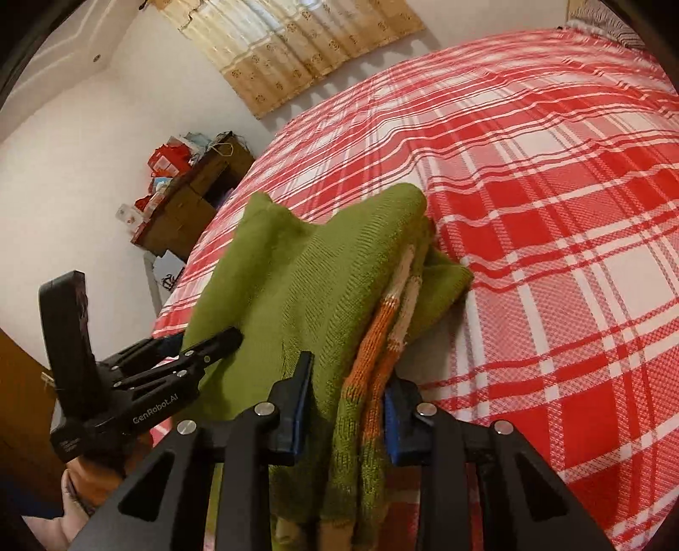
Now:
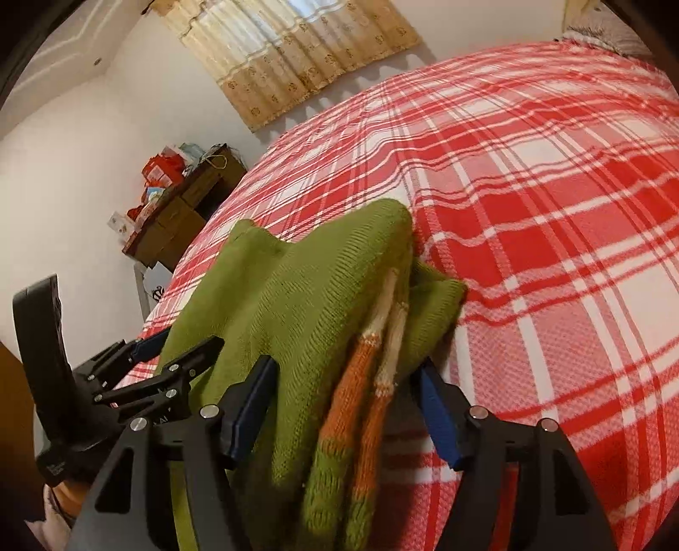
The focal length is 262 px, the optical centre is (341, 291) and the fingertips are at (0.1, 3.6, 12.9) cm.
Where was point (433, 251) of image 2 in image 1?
[443, 230]
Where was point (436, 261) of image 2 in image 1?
[446, 239]
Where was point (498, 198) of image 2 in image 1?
[501, 185]
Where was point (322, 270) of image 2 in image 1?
[347, 246]
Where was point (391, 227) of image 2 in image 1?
[409, 208]
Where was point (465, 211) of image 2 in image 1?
[472, 196]
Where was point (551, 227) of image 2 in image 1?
[547, 211]
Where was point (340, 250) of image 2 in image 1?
[363, 227]
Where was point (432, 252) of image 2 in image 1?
[442, 231]
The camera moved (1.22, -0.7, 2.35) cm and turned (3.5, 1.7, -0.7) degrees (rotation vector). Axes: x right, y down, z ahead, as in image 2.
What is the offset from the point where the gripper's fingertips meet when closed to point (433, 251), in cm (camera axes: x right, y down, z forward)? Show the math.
Same point in image 1: (443, 230)
Lens distortion: small
Without the rotation = (443, 230) rotated by (-3.5, -1.7, 0.7) degrees = (434, 248)
Disparity in y = 248 - 251 = -3 px, too small to triangulate
Estimated depth: about 14.7 cm
Right of the camera: about 5.4 cm
Down from the camera: about -2.4 cm
Offset = (right, down, depth) - fingertips = (5.4, -2.4, 14.7) - (0.1, 3.6, 12.9) = (5.3, -6.0, 1.8) cm
Between the fingers? no
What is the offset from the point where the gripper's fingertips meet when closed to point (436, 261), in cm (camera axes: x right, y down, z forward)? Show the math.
Same point in image 1: (446, 239)
Lens distortion: small
Without the rotation = (446, 239) rotated by (-3.5, -1.7, 0.7) degrees = (437, 257)
Disparity in y = 257 - 261 = -4 px, too small to triangulate
Estimated depth: about 14.1 cm
Right of the camera: about 5.4 cm
Down from the camera: about -1.7 cm
Offset = (right, down, depth) - fingertips = (5.4, -1.7, 14.1) - (0.1, 3.6, 12.9) = (5.3, -5.3, 1.2) cm
Between the fingers? no
